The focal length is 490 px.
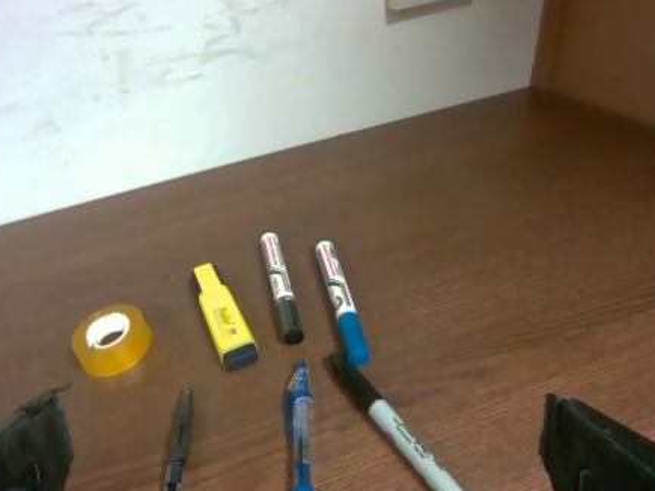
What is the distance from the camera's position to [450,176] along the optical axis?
20.83 inches

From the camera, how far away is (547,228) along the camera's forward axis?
1.417ft

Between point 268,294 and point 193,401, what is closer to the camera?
point 193,401

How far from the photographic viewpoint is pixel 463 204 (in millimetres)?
479

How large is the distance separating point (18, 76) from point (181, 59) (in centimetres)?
16.7

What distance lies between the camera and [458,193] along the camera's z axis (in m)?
0.497

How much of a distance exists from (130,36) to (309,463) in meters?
0.464

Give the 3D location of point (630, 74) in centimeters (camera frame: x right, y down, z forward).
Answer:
(36.4, -20.6, 59.4)

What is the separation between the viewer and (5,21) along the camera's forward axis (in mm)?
462

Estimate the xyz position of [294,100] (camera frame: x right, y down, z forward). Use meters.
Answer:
(-0.042, -0.183, 0.612)

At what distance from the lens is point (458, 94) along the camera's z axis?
2.287 ft

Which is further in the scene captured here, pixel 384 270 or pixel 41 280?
pixel 41 280

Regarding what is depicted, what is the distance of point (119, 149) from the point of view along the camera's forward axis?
0.566m

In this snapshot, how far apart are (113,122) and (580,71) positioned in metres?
0.601

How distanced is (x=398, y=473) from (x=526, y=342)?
0.128m

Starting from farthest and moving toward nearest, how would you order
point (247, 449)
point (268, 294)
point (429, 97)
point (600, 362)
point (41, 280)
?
point (429, 97) → point (41, 280) → point (268, 294) → point (600, 362) → point (247, 449)

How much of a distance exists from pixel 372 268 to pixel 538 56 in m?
0.496

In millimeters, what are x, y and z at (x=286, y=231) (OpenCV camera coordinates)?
(-40, -14, 475)

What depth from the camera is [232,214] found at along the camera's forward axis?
20.21 inches

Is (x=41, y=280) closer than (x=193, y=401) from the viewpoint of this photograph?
No

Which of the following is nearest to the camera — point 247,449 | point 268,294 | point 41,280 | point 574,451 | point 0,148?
point 574,451

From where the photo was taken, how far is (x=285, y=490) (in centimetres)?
25.9
